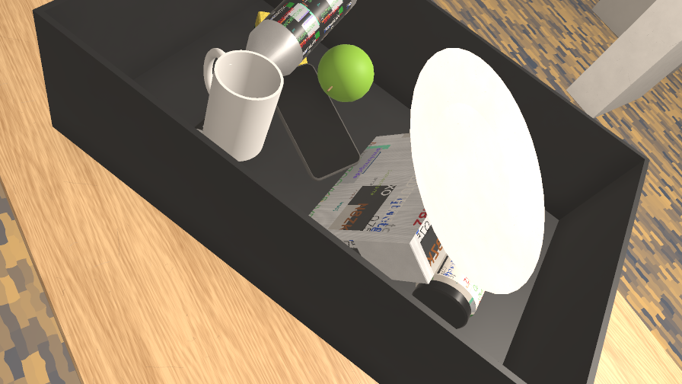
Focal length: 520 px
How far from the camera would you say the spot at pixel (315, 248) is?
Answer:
about 0.464 metres
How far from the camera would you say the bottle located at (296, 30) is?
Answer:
about 0.618 metres
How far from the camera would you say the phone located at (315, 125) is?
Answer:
about 0.658 metres
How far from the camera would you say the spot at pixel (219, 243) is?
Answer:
about 0.560 metres
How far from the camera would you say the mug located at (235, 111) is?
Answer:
about 0.521 metres
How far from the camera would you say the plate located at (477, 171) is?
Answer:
about 0.569 metres
